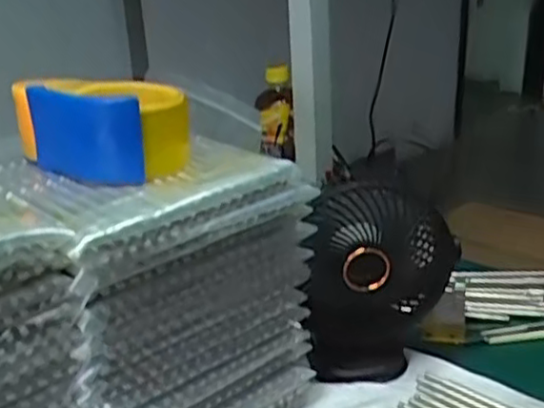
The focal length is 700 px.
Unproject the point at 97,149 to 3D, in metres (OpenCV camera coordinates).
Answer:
(-0.125, -0.039, 0.506)

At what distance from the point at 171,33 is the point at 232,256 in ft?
2.453

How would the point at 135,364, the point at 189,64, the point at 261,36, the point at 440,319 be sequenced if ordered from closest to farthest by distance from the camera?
the point at 135,364
the point at 440,319
the point at 261,36
the point at 189,64

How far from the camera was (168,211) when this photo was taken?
0.442 metres

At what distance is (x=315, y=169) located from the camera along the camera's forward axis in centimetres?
82.5

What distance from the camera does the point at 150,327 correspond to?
47.0 centimetres

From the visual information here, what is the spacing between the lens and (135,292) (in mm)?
454

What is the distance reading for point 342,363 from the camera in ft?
2.042

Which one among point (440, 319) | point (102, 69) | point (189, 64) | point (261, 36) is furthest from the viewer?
point (189, 64)

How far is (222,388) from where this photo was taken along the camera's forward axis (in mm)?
527

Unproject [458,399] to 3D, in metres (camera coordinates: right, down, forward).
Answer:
(0.156, 0.164, 0.587)

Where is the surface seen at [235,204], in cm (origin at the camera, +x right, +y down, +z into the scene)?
(-2.5, 0.0, 48.7)

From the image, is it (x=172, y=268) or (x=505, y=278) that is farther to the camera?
(x=505, y=278)

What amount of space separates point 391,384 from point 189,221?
26.1 cm

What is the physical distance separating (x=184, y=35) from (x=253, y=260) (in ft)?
2.314

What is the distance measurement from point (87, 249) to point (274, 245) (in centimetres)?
15.7

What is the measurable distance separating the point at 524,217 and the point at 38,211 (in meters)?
1.349

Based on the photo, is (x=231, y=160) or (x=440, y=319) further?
(x=440, y=319)

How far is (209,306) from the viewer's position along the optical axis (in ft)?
1.634

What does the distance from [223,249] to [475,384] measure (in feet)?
0.864

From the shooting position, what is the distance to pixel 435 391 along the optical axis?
1.969ft

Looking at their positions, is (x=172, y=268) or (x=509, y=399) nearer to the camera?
(x=172, y=268)

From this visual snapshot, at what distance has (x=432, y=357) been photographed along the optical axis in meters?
0.640
